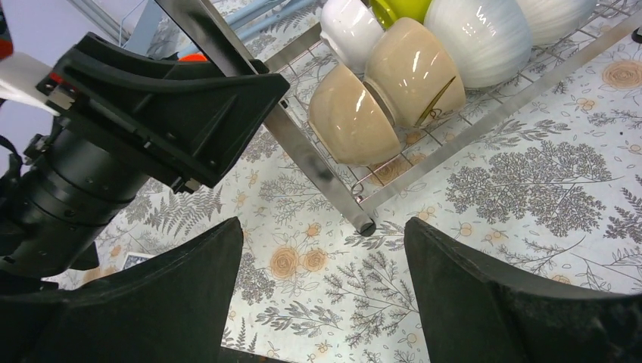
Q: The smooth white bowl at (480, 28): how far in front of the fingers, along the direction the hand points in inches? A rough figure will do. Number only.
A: 8
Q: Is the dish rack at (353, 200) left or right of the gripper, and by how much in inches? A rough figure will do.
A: 1 to the right
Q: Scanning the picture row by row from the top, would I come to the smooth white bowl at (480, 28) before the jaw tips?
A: yes
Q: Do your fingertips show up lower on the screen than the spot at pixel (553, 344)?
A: no
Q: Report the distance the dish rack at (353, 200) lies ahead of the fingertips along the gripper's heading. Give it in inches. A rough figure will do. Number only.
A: 4
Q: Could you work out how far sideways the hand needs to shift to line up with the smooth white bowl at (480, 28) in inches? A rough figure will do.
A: 6 to the right
